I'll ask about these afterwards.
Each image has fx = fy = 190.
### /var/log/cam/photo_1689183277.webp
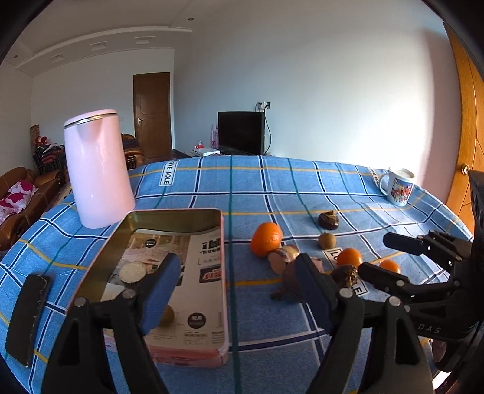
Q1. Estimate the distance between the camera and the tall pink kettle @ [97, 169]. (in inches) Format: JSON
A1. {"value_in": 10.0}

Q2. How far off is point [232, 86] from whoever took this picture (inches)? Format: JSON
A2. {"value_in": 76.3}

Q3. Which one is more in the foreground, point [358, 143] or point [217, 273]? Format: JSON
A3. {"value": "point [217, 273]"}

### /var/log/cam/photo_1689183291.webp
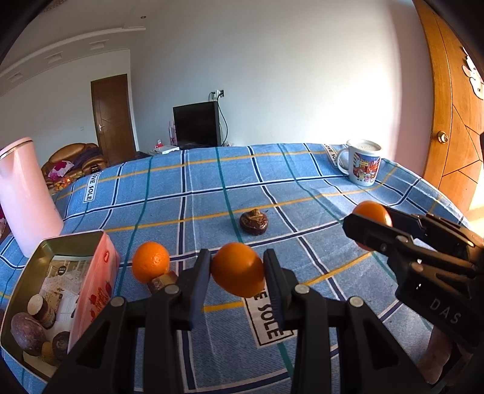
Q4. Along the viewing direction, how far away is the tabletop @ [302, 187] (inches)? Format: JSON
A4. {"value_in": 14.3}

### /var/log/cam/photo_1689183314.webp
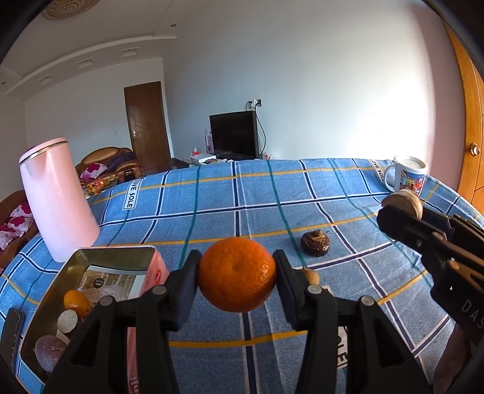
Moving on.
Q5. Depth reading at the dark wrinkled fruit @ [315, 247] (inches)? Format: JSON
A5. {"value_in": 8.5}

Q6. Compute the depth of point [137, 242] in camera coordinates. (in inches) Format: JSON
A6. {"value_in": 10.8}

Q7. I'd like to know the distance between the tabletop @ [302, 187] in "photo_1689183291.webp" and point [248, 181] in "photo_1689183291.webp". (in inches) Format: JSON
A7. {"value_in": 4.4}

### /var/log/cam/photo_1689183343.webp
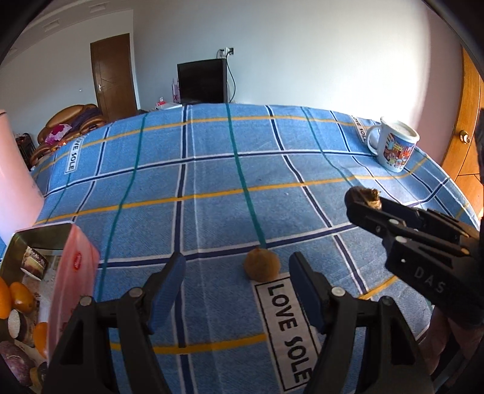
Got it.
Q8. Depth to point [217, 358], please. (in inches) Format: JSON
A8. {"value_in": 3.7}

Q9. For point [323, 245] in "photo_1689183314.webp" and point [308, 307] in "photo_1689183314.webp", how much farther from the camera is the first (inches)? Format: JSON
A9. {"value_in": 5.7}

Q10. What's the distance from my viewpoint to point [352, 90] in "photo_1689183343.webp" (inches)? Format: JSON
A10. {"value_in": 30.5}

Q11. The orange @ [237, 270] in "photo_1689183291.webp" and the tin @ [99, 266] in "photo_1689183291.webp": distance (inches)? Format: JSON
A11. {"value_in": 6.1}

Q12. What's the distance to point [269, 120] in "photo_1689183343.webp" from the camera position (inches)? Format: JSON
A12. {"value_in": 12.0}

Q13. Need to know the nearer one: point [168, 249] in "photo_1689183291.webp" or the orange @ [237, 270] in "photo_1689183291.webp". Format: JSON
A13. {"value": "orange @ [237, 270] in \"photo_1689183291.webp\""}

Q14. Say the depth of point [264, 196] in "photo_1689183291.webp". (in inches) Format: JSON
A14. {"value_in": 13.3}

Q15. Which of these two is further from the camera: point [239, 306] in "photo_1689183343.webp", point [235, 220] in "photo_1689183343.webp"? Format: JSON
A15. {"value": "point [235, 220] in \"photo_1689183343.webp\""}

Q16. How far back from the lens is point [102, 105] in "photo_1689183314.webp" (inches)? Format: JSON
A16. {"value_in": 106.6}

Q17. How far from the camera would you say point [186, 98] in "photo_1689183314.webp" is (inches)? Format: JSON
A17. {"value_in": 106.0}

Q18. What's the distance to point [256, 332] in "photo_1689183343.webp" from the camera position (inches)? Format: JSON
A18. {"value_in": 4.3}

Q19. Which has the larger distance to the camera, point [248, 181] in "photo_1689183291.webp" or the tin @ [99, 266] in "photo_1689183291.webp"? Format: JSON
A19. {"value": "point [248, 181] in \"photo_1689183291.webp\""}

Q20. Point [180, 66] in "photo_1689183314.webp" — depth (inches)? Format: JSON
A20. {"value_in": 99.0}

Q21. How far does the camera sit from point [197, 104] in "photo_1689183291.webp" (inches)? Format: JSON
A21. {"value_in": 60.7}

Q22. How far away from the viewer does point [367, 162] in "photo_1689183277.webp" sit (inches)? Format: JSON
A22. {"value_in": 41.4}

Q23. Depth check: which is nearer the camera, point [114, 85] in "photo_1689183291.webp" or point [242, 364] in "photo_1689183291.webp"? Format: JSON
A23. {"value": "point [242, 364] in \"photo_1689183291.webp\""}

